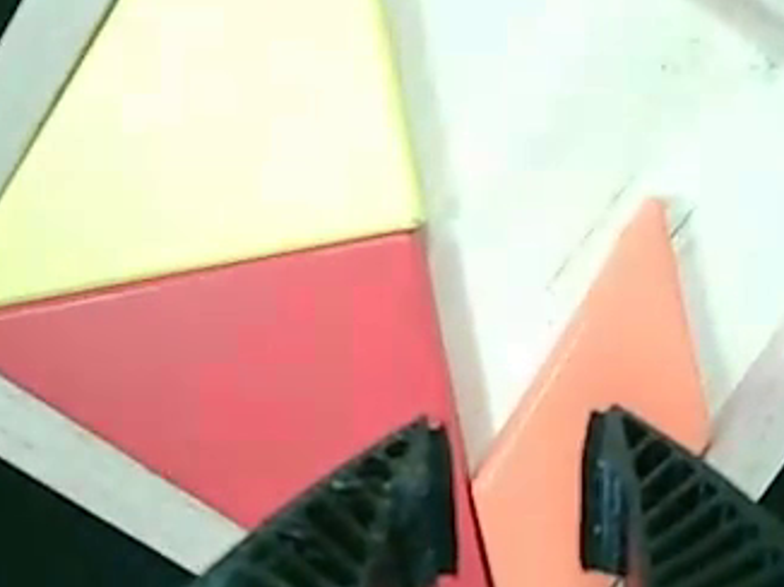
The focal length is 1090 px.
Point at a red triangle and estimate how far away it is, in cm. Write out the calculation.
Location: (236, 374)
Edges: (217, 509), (384, 237)
Size in pixels = √((384 − 217)² + (509 − 237)²) = 319 px
Physical size ≈ 4.8 cm
Distance from the camera = focal length × physical size / size in pixels = 1090 × 4.8 / 319 = 16.4 cm
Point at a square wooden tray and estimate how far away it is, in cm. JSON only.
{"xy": [763, 1], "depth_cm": 15.8}
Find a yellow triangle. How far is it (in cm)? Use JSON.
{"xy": [236, 85], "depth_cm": 15.5}
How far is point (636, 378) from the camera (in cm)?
16.4
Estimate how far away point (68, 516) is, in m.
0.168
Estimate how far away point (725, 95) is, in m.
0.160
